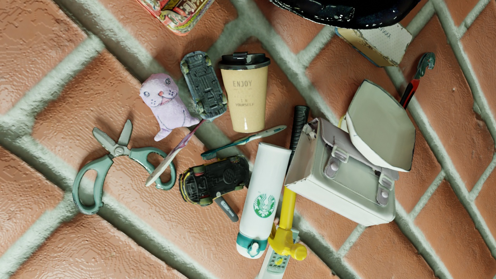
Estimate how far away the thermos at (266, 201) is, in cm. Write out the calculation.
Edge pixels: (275, 145), (247, 257)
Real size across the view ≈ 22.9 cm
Apparent size = √((275 − 247)² + (257 − 145)²) = 115 px
Focal length ≈ 360 px
Distance from the camera = focal length × real size ÷ apparent size = 360 × 22.9 ÷ 115 = 71.7 cm
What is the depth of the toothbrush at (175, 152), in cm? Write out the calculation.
Edge pixels: (204, 119), (145, 186)
Real size across the view ≈ 15.8 cm
Apparent size = √((204 − 145)² + (186 − 119)²) = 89 px
Distance from the camera = focal length × real size ÷ apparent size = 360 × 15.8 ÷ 89 = 63.9 cm
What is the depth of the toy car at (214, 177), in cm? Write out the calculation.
Edge pixels: (179, 190), (249, 171)
Real size across the view ≈ 13.3 cm
Apparent size = √((249 − 179)² + (190 − 171)²) = 73 px
Distance from the camera = focal length × real size ÷ apparent size = 360 × 13.3 ÷ 73 = 65.6 cm
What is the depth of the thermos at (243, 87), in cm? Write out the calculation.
Edge pixels: (245, 52), (238, 132)
Real size across the view ≈ 14.5 cm
Apparent size = √((245 − 238)² + (132 − 52)²) = 80 px
Distance from the camera = focal length × real size ÷ apparent size = 360 × 14.5 ÷ 80 = 65.2 cm
